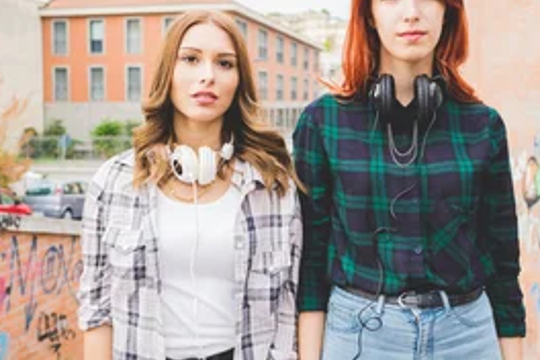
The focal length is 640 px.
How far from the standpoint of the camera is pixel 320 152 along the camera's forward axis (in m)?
1.81

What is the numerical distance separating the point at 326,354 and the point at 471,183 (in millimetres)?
616

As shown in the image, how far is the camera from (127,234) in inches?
73.4

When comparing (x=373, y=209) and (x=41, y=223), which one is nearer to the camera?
(x=373, y=209)

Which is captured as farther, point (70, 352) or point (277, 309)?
point (70, 352)

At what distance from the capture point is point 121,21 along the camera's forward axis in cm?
3930

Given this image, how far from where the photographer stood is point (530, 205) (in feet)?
26.3

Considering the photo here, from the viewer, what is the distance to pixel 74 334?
24.3 feet

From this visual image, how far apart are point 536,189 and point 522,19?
2.32m

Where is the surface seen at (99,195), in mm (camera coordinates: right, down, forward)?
(-500, 42, 1900)

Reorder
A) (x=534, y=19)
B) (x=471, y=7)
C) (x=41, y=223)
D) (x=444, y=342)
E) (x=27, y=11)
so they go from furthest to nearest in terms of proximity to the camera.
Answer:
(x=27, y=11) → (x=471, y=7) → (x=534, y=19) → (x=41, y=223) → (x=444, y=342)

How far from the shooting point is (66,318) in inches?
284

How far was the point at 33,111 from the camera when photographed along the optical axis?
131ft

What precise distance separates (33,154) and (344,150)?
38848 millimetres

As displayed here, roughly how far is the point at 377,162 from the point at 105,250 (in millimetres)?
829

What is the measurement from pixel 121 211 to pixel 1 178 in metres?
24.2

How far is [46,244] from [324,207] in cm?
548

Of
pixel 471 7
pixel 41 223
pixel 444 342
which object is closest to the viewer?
pixel 444 342

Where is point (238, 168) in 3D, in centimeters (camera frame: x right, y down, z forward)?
(-9, -4, 194)

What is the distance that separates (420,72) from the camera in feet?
6.06

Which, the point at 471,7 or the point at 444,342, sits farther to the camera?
the point at 471,7

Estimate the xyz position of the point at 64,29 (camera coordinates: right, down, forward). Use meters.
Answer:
(-12.96, -9.54, 40.39)

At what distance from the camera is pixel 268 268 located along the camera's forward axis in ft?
6.12
